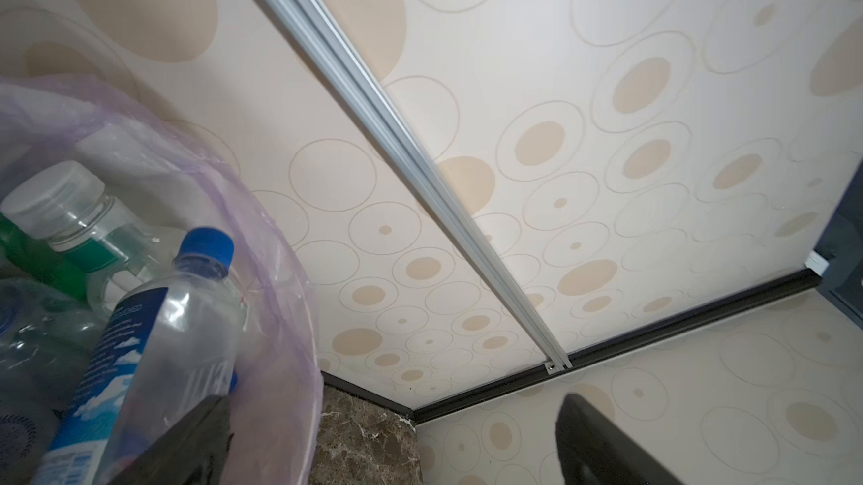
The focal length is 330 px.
In order to align with the white cap, should the arm translate left or right?
left
Where do I need to move, side to side and up and down, to be pointing at the blue-capped bottle in metres? Count right and down as positive.
-0.124, 0.051
